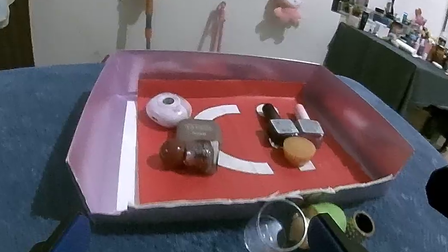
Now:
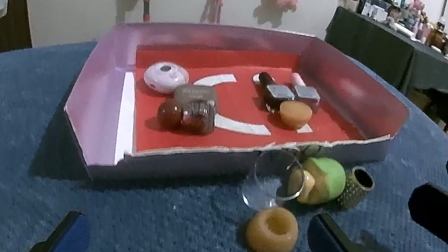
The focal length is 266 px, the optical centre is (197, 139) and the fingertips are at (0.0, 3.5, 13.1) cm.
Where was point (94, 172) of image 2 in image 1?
[97, 218]
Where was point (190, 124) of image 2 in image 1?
[193, 165]
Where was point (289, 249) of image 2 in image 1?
out of view
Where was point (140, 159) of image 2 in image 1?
[144, 211]
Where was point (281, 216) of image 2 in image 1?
out of view
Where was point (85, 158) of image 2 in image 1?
[88, 204]
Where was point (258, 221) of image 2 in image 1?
out of view
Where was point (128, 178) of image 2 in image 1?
[131, 223]
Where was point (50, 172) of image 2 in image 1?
[52, 212]
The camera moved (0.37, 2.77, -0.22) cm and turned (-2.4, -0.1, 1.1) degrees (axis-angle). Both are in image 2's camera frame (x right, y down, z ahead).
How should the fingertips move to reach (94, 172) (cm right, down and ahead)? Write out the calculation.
In image 1: (97, 218)
Lens distortion: too large to triangulate
Depth by eye ≈ 18.5 cm
Right of the camera ≈ -7.6 cm
Down from the camera ≈ 2.4 cm
Offset = (right, down, depth) − fingertips = (-7.6, 2.4, 18.5) − (0.0, 3.5, 13.1) = (-7.6, -1.1, 5.4) cm
Between the fingers? no
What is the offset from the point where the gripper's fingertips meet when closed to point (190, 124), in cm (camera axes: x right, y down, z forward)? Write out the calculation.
In image 1: (193, 165)
Lens distortion: small
Without the rotation = (193, 165) rotated by (2.4, 0.1, -1.1) degrees = (194, 154)
Disparity in y = 154 − 124 = 30 px
Pixels from centre = 154 − 139 = 15 px
Depth = (focal length × move down − pixels from centre × move ahead) / disparity = (266 × 2.77 − 15 × (-0.22)) / 30 = (736.82 − (-3.3)) / 30 = 740.12 / 30 = 24.7 cm
Right of the camera = (x − centre x) × depth / focal length = (190 − 197) × 24.7 / 266 = -0.7 cm
Down from the camera = (y − centre y) × depth / focal length = (124 − 139) × 24.7 / 266 = -1.4 cm
Offset = (right, down, depth) − fingertips = (-0.7, -1.4, 24.7) − (0.0, 3.5, 13.1) = (-0.7, -4.9, 11.6) cm
Between the fingers? no
